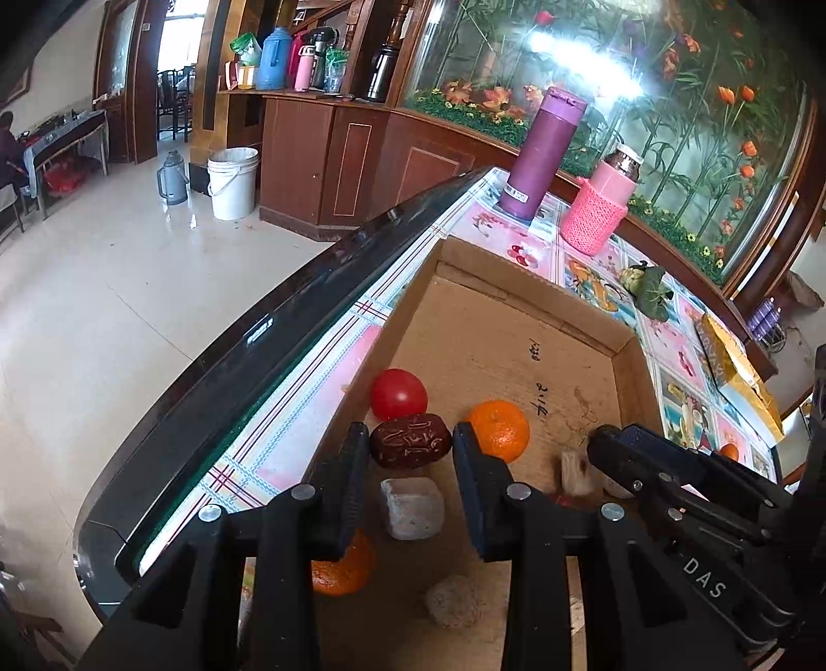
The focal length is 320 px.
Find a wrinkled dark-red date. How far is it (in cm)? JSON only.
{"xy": [411, 441], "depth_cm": 11.1}
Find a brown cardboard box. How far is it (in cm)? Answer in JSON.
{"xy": [483, 329], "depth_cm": 23.9}
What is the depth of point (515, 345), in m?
0.238
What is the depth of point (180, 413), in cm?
13.6
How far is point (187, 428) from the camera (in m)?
0.132
